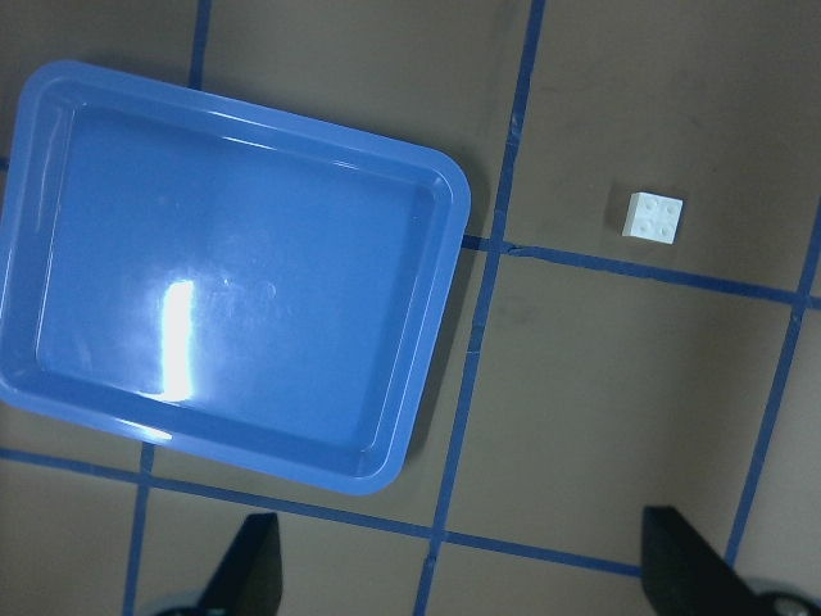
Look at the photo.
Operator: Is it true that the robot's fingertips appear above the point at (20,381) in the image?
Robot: No.
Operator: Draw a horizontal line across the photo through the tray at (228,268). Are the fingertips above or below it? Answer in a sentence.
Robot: In the photo, the fingertips are below the tray at (228,268).
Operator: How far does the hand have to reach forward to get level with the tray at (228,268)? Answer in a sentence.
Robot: The gripper's remaining advance to be level with the tray is 31.6 centimeters.
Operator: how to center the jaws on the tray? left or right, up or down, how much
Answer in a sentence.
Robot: To point right at the tray, I need to shift 15.8 centimeters to the left and 5.4 centimeters up.
